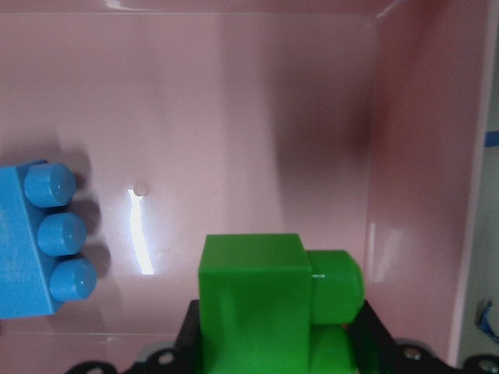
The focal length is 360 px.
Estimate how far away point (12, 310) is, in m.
0.218
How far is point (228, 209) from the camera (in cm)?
24.1
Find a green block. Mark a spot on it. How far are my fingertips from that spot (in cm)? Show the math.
Where the fingertips would meet: pixel (278, 320), depth: about 16.0 cm
Green block: pixel (255, 276), depth: about 12.0 cm
Forward = object depth - fingertip depth = 12.0 - 16.0 = -4.0 cm
Right of the fingertips: about -1.0 cm
Down from the fingertips: about -2.9 cm
Total distance = sqrt(forward^2 + right^2 + down^2) = sqrt((-4.0)^2 + (-1.0)^2 + (-2.9)^2) = 5.0 cm
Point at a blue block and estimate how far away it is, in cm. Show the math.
Pixel: (39, 278)
Edges: (48, 164), (48, 314)
Apparent span = 314 - 164 = 150 px
Real span: about 9.2 cm
Depth = focal length * real span / apparent span = 360 * 9.2 / 150 = 22.1 cm
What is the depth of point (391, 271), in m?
0.218
